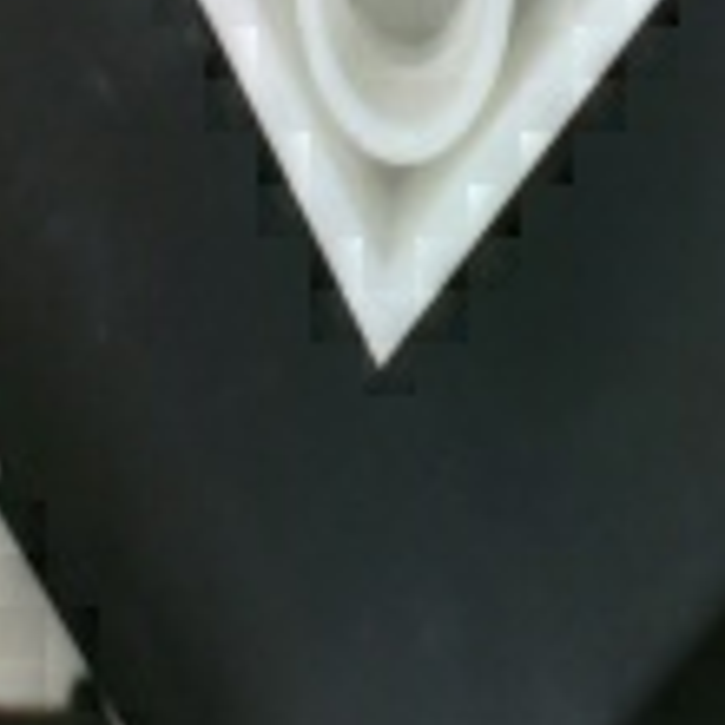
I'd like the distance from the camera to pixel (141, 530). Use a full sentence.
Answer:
Relative to the camera, pixel (141, 530) sits at a depth of 20.4 cm.
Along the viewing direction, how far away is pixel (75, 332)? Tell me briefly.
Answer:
Pixel (75, 332) is at a depth of 19.7 cm.
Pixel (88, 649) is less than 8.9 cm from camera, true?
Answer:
no
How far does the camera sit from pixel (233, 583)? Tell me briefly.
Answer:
The depth of pixel (233, 583) is 20.5 cm.
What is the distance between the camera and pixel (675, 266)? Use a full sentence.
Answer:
The distance between the camera and pixel (675, 266) comes out to 18.6 cm.
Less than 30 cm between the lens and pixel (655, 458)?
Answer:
yes
